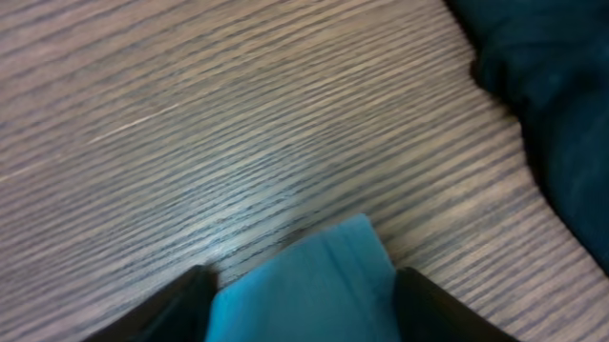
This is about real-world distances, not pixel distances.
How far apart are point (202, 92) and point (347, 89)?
56 mm

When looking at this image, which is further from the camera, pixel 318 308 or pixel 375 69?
pixel 375 69

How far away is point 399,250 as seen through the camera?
0.10 meters

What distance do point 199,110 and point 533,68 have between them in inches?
4.67

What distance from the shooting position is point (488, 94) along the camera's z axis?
12.0 cm

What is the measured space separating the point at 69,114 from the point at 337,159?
0.335ft

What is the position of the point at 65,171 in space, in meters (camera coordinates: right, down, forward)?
(-0.085, 0.000, 0.109)

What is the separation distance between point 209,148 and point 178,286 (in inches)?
2.03

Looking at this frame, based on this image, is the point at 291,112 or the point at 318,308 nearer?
the point at 318,308

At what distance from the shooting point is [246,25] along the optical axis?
5.05 inches

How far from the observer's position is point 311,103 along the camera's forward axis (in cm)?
11.8

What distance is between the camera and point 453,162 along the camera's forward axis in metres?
0.11

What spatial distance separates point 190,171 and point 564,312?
132 millimetres

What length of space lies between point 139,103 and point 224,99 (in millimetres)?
32

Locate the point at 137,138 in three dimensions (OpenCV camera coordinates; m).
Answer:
(-0.061, -0.012, 0.113)

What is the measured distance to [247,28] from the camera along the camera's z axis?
0.420ft

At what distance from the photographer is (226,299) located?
0.10 meters

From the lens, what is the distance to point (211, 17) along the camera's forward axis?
0.424 ft

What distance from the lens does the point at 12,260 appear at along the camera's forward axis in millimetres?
100

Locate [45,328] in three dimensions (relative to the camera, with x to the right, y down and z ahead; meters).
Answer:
(-0.080, 0.049, 0.094)
